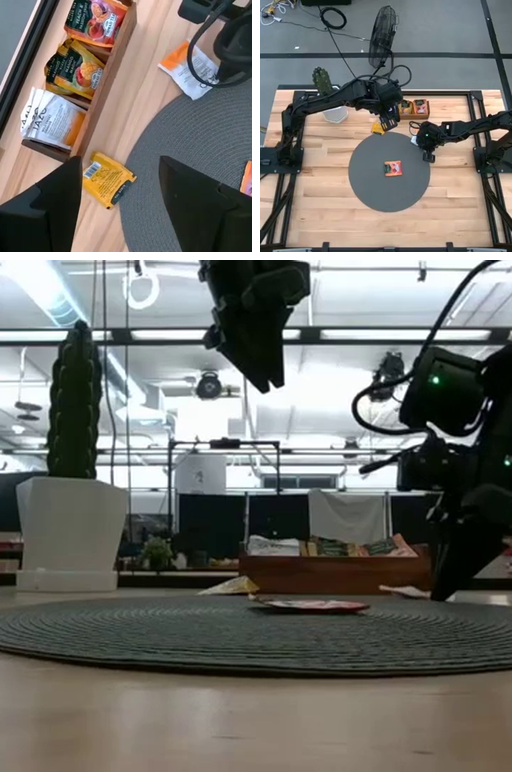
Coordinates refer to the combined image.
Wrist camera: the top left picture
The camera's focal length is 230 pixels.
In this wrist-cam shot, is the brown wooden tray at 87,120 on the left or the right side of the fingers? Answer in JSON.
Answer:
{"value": "left"}
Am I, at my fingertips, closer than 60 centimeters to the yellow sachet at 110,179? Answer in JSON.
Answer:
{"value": true}
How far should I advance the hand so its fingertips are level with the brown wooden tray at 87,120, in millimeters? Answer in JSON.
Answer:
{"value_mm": 190}
